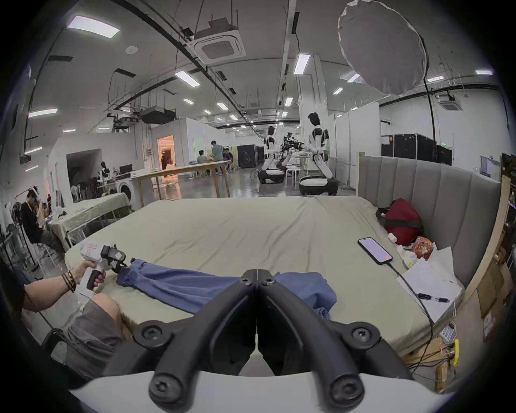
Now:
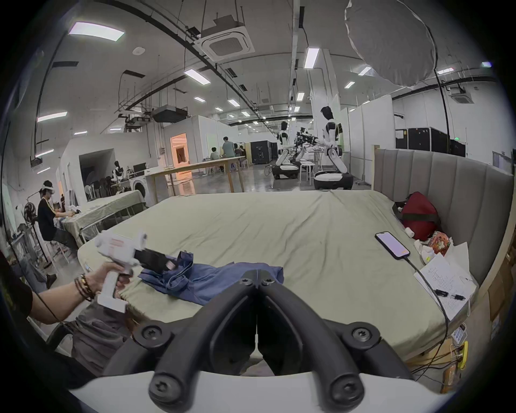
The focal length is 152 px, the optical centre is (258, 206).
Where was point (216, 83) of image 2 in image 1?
[205, 86]
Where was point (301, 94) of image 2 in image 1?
[290, 99]
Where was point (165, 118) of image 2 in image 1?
[153, 119]
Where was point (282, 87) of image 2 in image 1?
[271, 92]
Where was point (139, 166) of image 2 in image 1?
[125, 167]
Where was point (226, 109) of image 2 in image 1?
[214, 112]
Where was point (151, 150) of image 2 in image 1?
[137, 151]
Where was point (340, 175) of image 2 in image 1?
[325, 180]
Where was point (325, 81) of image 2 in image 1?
[314, 87]
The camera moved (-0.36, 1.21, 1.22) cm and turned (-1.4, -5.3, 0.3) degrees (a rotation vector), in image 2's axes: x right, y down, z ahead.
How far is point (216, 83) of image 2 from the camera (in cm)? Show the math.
Same point in image 1: (205, 86)
Lens distortion: too large to triangulate
Depth ≈ 592.1 cm
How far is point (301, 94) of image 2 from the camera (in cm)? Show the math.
Same point in image 1: (290, 99)
Lens distortion: too large to triangulate
Depth ≈ 553.3 cm
